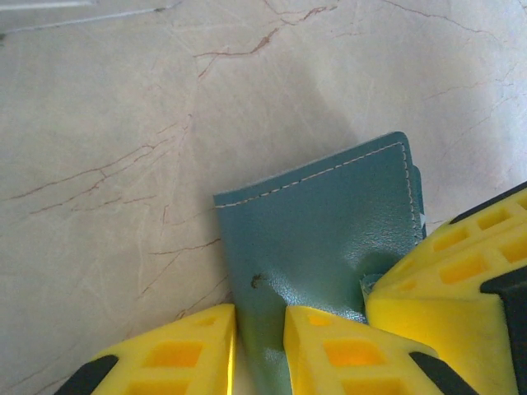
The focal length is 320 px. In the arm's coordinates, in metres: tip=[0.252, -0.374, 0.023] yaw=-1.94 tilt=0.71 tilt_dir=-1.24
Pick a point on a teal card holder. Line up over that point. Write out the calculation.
Teal card holder: pixel (329, 222)
Spot straight below the gripper: (261, 320)
Error right in the image ≈ 0.017 m
Error up in the image ≈ 0.028 m
Image right, in the arm's axes = (cos(yaw), sin(yaw)) = (cos(-1.94), sin(-1.94)) = (-0.361, -0.933)
Image up, in the arm's axes = (-sin(yaw), cos(yaw)) = (0.933, -0.361)
Move = error right × image right + error up × image up = 0.017 × (-0.361, -0.933) + 0.028 × (0.933, -0.361) = (0.020, -0.026) m
New position = tip + move = (0.252, -0.374) + (0.020, -0.026) = (0.272, -0.400) m
Length of the move = √(0.020² + (-0.026)²) = 0.033 m
Lined up before moving (within 0.02 m)? 0.033 ≥ 0.02, so no
